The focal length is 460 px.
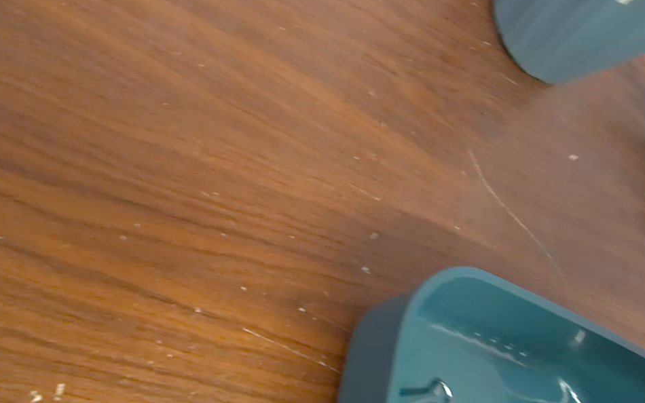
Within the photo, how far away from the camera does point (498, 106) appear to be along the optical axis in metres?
0.42

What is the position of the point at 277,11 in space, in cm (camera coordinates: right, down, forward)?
(-3.3, -11.8, 31.8)

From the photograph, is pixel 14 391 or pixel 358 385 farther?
pixel 358 385

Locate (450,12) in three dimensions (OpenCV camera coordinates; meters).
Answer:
(0.101, -0.144, 0.412)

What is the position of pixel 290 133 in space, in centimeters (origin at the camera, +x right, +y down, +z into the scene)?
(-2.3, -3.9, 30.1)

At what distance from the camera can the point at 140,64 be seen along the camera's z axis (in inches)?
10.13

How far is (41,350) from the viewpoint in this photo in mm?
197

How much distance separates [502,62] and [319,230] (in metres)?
0.24

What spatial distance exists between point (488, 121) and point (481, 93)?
2.2cm

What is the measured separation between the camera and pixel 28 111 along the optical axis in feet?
0.72

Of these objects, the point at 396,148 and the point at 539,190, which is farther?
the point at 539,190

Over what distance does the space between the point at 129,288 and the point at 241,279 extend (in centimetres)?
6.4

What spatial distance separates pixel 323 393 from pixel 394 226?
0.385ft

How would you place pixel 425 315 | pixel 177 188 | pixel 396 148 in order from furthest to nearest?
1. pixel 396 148
2. pixel 425 315
3. pixel 177 188

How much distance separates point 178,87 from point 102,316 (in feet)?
0.43

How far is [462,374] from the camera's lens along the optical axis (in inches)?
12.84

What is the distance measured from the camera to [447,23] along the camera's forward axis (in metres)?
0.41

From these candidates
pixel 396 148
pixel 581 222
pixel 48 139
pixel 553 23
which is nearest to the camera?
pixel 48 139

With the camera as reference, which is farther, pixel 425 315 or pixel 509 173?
pixel 509 173

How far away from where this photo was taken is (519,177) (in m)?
0.41

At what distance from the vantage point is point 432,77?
38.3 centimetres

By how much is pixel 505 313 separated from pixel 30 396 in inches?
11.03

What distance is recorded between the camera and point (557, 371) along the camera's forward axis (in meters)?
0.37
